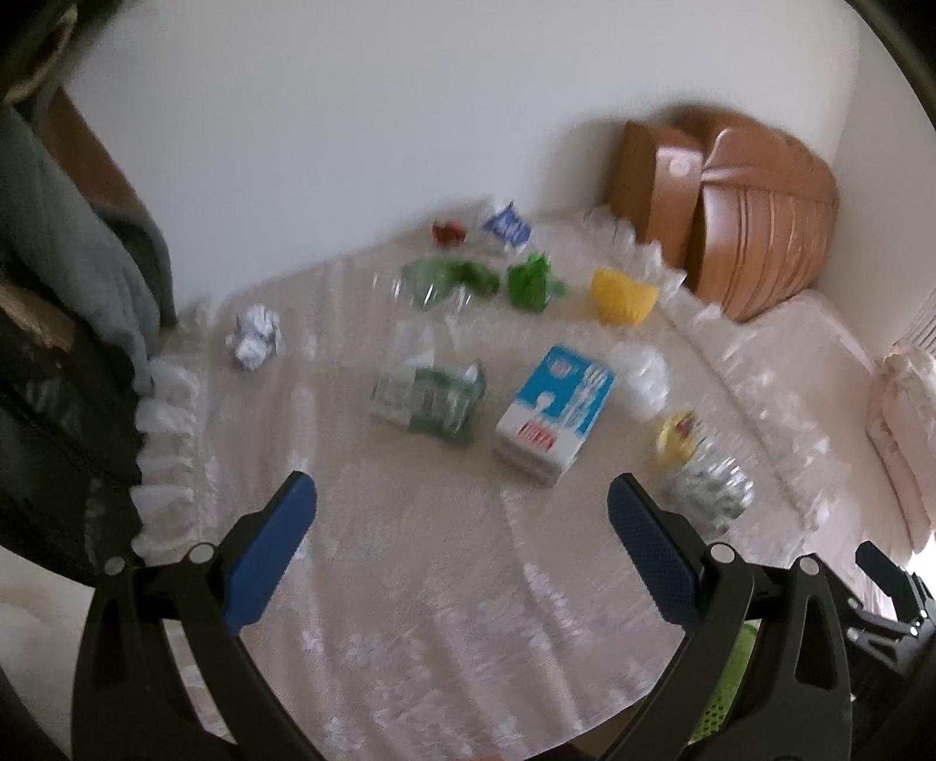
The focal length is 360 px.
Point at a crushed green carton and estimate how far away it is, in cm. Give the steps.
Position in the image: (433, 398)
Opposite edges: (380, 377), (477, 406)
Size in pixels = sqrt((477 - 380)^2 + (406 - 377)^2) = 101 px
Physical size ≈ 8.7 cm
Depth = focal length * physical size / size in pixels = 360 * 8.7 / 101 = 31.0 cm
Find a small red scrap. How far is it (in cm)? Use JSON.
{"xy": [448, 232], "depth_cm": 45.2}
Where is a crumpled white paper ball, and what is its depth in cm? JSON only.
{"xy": [255, 340], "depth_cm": 33.6}
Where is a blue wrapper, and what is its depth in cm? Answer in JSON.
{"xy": [506, 226], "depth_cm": 44.3}
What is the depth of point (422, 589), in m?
0.23
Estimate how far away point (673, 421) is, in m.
0.28
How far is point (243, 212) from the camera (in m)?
0.36
